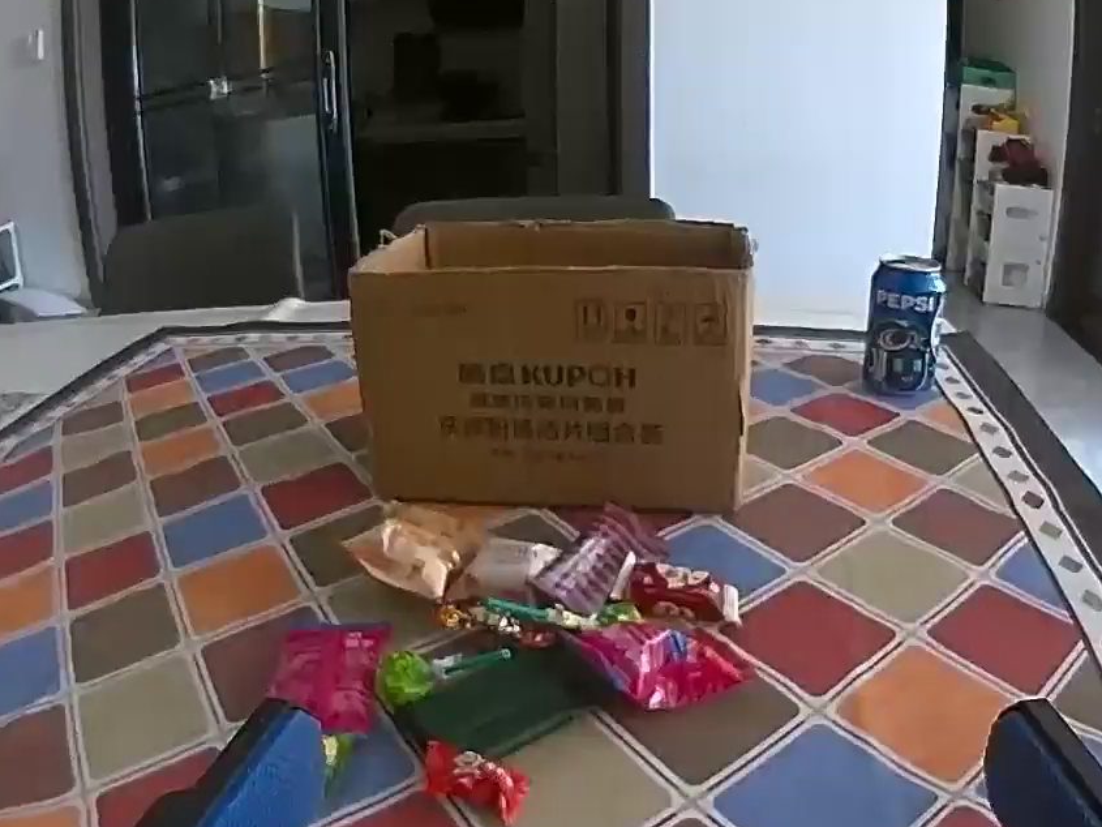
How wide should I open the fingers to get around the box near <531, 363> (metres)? 0.226 metres.
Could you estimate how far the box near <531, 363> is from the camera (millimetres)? 442 millimetres.
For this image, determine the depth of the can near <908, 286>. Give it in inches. 24.0 inches.
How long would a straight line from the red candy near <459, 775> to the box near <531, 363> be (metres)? 0.237 metres.
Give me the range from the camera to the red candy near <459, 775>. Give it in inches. 11.0 inches.
